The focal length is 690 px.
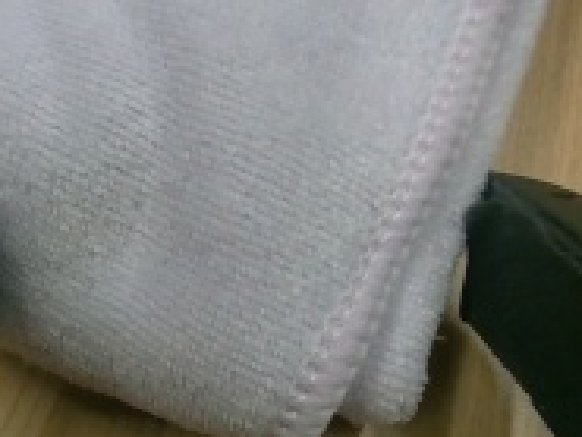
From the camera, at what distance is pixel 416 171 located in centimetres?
8.9

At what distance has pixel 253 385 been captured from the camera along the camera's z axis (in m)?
0.081

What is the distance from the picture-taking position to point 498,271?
90 mm

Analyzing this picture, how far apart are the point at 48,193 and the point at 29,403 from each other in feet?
0.116

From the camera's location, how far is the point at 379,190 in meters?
0.087

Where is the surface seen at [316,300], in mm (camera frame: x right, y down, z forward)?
(3, 10, 83)

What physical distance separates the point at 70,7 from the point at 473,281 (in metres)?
0.067

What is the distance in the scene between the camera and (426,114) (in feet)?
0.298

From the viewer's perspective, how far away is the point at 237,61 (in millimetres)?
92

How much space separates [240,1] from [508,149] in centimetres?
5.7

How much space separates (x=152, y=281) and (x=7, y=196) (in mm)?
23

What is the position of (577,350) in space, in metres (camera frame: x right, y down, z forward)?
(0.029, 0.014, 0.077)

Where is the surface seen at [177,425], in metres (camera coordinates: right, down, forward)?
(-0.017, 0.031, 0.099)

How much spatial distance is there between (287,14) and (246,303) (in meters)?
0.041

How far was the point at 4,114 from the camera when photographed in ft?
0.286

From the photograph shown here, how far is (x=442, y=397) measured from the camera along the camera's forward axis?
106mm

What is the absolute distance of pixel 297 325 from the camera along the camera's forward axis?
0.270 ft

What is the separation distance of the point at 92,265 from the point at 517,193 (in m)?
0.054
